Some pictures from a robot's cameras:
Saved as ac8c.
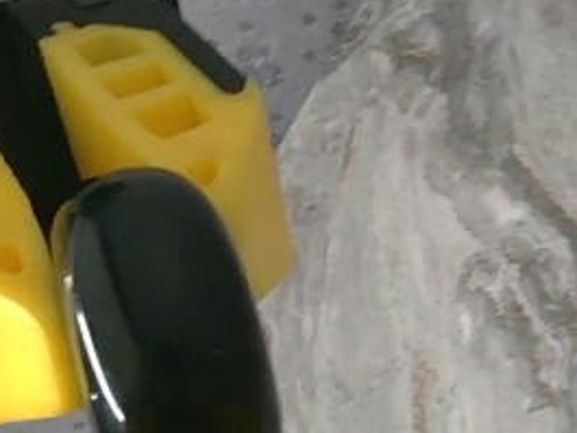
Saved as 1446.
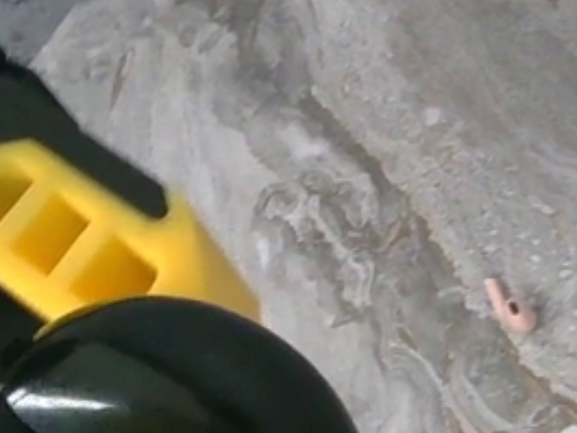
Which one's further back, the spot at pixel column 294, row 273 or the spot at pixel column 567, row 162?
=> The spot at pixel column 294, row 273.
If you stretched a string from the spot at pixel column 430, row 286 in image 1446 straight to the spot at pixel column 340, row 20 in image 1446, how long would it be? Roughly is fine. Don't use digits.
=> Eighteen centimetres.
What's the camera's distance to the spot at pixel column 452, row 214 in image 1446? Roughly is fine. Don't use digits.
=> Forty centimetres.
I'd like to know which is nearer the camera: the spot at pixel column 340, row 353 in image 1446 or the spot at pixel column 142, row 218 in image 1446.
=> The spot at pixel column 142, row 218 in image 1446.
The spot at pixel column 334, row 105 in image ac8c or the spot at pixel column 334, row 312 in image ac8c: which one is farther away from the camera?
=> The spot at pixel column 334, row 105 in image ac8c.
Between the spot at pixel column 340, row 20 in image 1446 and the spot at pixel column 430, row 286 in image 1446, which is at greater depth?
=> The spot at pixel column 340, row 20 in image 1446.
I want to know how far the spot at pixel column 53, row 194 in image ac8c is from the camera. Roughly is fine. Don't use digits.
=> Seventeen centimetres.
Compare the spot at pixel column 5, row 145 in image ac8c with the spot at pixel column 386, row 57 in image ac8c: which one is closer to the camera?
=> The spot at pixel column 5, row 145 in image ac8c.
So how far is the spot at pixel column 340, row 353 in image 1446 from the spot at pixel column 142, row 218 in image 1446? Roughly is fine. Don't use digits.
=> Twenty-nine centimetres.
